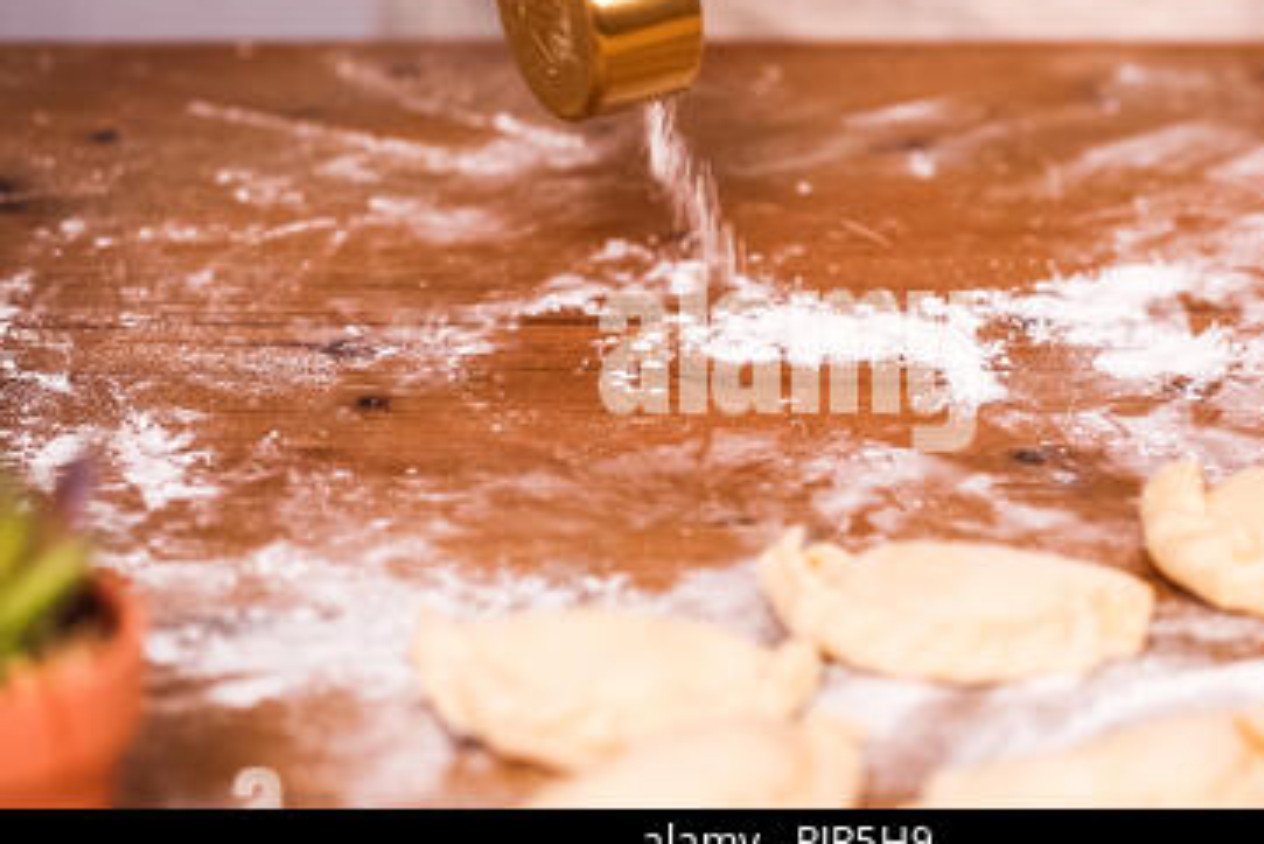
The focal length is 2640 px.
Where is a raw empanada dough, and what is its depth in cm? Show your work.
Pixel: (600, 681)
Opposite edges: (421, 681), (817, 677)
Apparent span = √((817 - 421)² + (681 - 677)²) = 396 px
True span ≈ 12.5 cm
Depth = focal length × true span / apparent span = 2640 × 12.5 / 396 = 83.3 cm
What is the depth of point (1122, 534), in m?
0.93
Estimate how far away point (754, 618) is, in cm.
88.4
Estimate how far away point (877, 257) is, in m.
1.11
